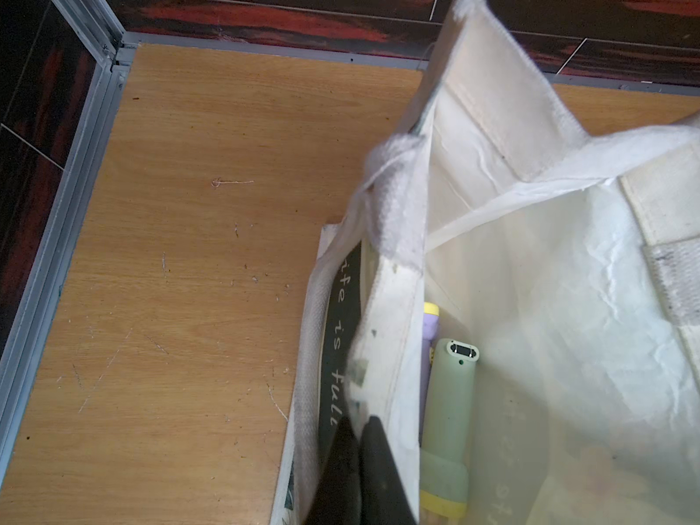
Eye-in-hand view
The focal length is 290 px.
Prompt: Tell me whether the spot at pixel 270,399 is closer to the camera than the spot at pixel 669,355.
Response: No.

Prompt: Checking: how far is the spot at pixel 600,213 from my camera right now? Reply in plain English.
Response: The depth is 0.148 m.

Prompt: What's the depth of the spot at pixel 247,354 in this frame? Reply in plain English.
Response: That's 0.309 m.

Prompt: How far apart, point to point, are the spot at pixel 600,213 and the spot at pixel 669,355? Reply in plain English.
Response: About 0.082 m apart.

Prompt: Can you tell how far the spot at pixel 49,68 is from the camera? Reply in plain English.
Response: Somewhere near 0.375 m.

